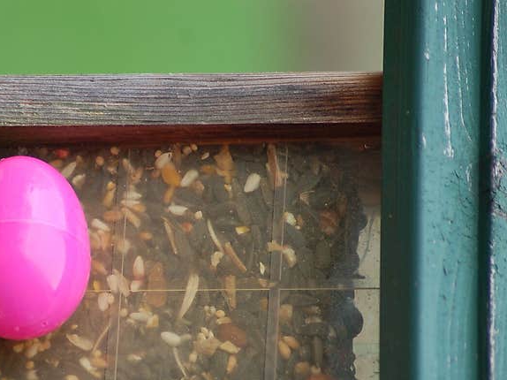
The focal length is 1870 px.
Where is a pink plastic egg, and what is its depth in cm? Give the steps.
Location: (18, 250)
Opposite edges: (17, 338), (22, 156)
Size in the image = sqrt((22 - 17)^2 + (338 - 156)^2) = 182 px
Actual size: about 5.9 cm
Depth = focal length * actual size / size in the image = 1870 * 5.9 / 182 = 60.6 cm
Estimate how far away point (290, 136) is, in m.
0.64
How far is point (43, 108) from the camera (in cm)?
63.7
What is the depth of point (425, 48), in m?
0.60
